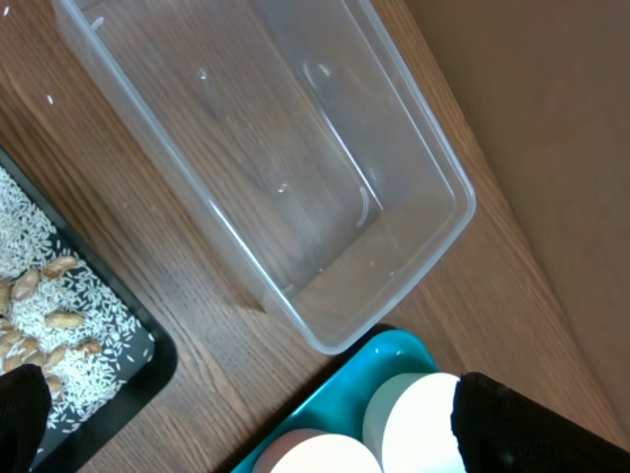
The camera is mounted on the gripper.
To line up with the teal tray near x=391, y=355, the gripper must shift right.
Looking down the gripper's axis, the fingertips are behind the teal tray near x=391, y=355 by 26 cm.
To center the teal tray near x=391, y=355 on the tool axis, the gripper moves 14 cm right and 22 cm down.
